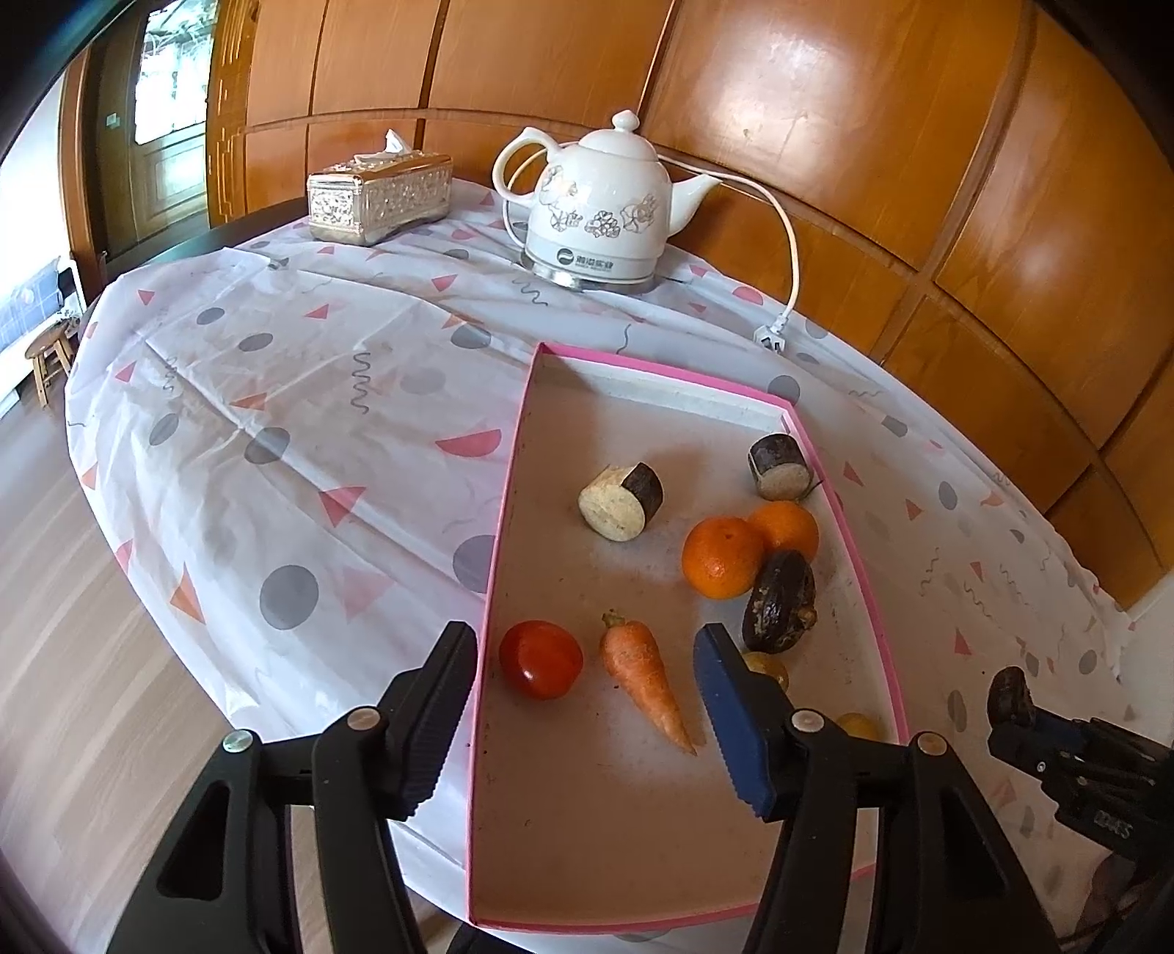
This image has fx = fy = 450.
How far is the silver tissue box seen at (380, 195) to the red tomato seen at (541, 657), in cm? 51.7 cm
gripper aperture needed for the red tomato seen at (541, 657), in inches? 1.2 in
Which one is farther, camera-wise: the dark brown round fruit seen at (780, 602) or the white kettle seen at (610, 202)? the white kettle
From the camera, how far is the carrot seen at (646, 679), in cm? 15.9 cm
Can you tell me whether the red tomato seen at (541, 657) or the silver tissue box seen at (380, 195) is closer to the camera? the red tomato
